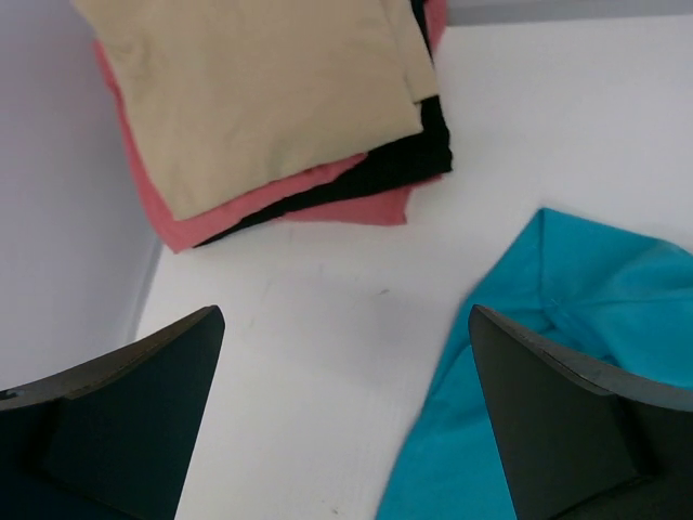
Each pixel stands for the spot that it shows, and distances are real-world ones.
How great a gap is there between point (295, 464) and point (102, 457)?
311 mm

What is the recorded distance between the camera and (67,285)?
0.432m

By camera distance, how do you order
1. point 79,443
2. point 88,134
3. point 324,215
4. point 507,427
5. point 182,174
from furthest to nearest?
1. point 88,134
2. point 324,215
3. point 182,174
4. point 507,427
5. point 79,443

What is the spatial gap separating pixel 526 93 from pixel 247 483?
0.411 metres

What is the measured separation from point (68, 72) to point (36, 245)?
166 millimetres

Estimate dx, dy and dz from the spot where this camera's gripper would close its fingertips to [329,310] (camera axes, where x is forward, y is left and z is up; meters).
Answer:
(0.227, 0.016, -0.021)

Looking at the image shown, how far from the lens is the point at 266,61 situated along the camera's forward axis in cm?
28.6

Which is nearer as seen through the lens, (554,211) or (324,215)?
(554,211)

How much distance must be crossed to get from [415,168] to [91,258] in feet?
1.162

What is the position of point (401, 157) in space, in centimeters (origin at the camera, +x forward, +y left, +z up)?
(32.6, -4.0, 8.4)

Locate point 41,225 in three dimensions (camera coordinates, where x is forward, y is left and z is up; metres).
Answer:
(0.400, 0.293, 0.039)

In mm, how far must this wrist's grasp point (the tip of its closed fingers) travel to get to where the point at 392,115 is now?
177

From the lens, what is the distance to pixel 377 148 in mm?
321

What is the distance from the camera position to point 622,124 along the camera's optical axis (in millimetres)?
319

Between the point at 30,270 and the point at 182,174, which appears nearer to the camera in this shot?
the point at 182,174

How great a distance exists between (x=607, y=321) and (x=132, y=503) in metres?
0.275

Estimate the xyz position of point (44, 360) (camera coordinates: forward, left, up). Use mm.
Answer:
(424, 307, -94)

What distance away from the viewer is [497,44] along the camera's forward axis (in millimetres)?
369

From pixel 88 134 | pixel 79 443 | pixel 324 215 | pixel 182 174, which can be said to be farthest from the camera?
pixel 88 134

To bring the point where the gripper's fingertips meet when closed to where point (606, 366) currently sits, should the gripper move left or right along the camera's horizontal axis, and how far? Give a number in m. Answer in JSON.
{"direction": "right", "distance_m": 0.058}

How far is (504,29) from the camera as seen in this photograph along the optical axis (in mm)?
369

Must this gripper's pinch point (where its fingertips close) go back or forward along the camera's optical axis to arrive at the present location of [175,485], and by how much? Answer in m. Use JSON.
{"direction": "back", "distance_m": 0.038}

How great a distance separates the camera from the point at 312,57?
0.274 m

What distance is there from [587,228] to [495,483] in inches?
7.72

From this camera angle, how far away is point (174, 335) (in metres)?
0.113

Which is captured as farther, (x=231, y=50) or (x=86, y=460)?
(x=231, y=50)

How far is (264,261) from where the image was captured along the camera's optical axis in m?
0.412
